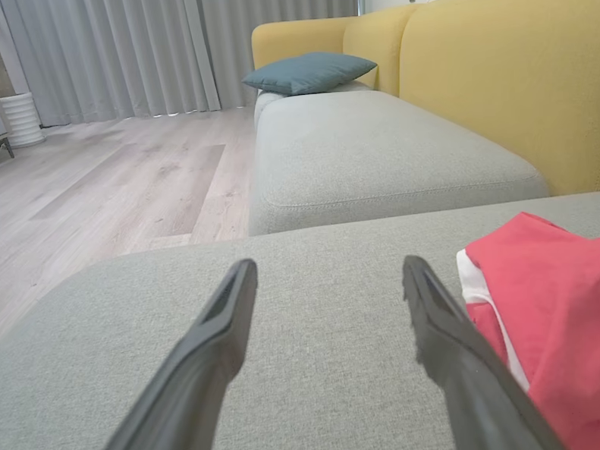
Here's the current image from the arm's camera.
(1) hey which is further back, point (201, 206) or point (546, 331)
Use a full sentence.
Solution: Between point (201, 206) and point (546, 331), the greater distance from the camera belongs to point (201, 206).
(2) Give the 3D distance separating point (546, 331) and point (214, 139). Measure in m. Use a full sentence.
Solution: The segment joining point (546, 331) and point (214, 139) has a length of 2.56 meters.
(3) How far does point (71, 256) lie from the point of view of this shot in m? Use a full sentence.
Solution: The photo places point (71, 256) at a depth of 1.26 meters.
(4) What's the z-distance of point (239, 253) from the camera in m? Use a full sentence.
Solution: Seen from the camera, point (239, 253) lies at a depth of 0.44 meters.
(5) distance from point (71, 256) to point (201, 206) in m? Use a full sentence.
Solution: The distance from point (71, 256) to point (201, 206) is 0.48 meters.
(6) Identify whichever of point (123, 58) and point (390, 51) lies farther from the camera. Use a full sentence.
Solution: Depth comparison of point (123, 58) and point (390, 51): the farther is point (123, 58).
